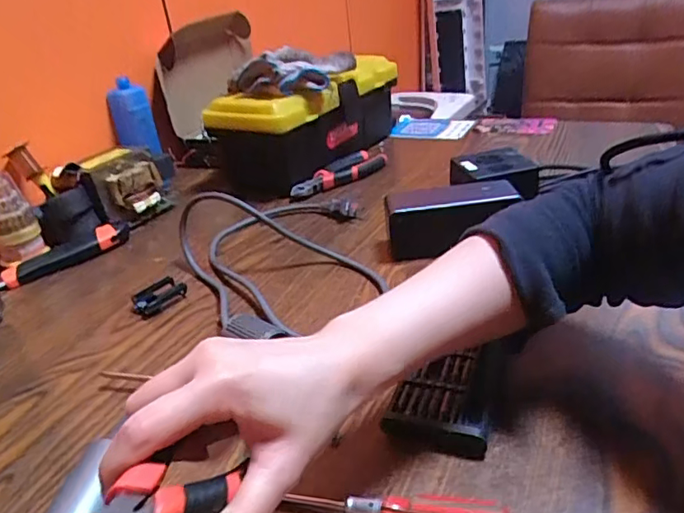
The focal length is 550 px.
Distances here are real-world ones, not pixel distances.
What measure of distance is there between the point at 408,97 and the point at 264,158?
60.5 centimetres

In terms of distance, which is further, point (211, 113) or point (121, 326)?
point (211, 113)

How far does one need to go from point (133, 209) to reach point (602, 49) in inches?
35.54

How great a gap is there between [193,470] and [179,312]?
250 mm

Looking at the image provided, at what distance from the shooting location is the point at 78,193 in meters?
0.629

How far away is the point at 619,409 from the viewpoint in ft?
1.173

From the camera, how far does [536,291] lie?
32.2 centimetres

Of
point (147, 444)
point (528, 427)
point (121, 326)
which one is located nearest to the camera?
point (147, 444)

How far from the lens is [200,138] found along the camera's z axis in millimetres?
816

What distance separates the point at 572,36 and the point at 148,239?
0.843m

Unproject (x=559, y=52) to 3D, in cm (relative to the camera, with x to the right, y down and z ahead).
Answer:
(41.9, -39.2, 105.6)

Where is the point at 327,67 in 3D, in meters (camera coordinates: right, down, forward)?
(-0.018, -0.237, 0.687)

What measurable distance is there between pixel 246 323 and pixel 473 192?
251 mm

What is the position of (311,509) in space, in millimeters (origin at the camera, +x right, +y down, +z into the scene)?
(-17, 143, 310)

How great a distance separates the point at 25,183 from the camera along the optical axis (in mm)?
620

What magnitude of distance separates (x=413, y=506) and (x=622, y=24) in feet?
3.449

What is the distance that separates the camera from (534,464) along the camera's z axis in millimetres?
323

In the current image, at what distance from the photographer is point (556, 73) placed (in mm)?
1114

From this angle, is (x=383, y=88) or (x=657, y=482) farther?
(x=383, y=88)

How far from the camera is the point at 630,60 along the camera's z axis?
1.088m

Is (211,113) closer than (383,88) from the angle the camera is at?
Yes

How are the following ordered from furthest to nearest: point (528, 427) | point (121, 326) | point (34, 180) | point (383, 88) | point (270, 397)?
point (383, 88), point (34, 180), point (121, 326), point (528, 427), point (270, 397)

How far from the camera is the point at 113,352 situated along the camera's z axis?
457 mm
